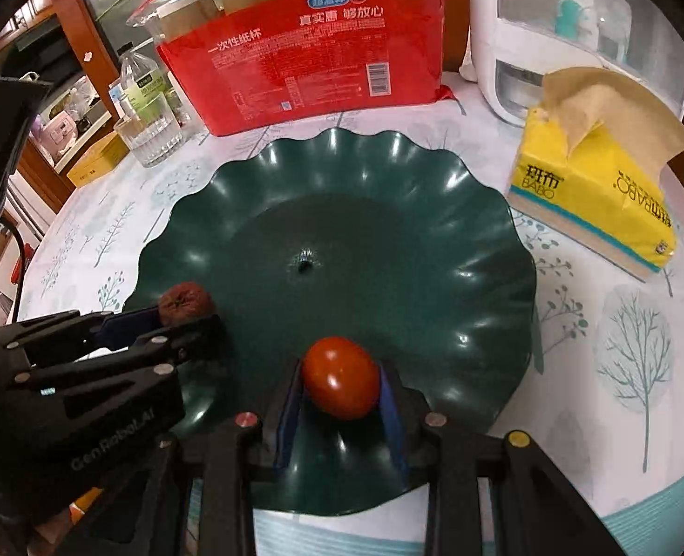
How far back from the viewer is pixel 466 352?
0.376 ft

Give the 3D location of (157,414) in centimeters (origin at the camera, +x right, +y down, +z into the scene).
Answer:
(-5.4, 3.9, 6.3)

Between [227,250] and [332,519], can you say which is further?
[227,250]

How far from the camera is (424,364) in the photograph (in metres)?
0.121

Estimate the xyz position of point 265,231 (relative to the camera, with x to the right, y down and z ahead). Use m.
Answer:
(-0.051, -0.032, 0.185)

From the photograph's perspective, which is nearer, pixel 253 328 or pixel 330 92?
pixel 253 328

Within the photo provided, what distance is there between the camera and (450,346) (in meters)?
0.121

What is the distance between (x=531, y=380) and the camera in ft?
0.374

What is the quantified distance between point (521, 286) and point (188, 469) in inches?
5.84

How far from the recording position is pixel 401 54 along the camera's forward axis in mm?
206

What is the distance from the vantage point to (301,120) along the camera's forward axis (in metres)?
0.280

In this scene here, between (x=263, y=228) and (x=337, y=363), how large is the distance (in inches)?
4.58

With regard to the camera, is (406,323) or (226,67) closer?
(406,323)

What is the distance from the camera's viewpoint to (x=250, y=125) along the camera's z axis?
0.284 metres

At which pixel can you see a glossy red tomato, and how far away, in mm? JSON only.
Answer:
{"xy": [340, 377], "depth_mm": 104}

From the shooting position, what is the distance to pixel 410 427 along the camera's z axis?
0.074 m

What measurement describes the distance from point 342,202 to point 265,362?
11.2 centimetres

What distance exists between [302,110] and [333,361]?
0.892 feet

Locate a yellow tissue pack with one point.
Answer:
(594, 195)
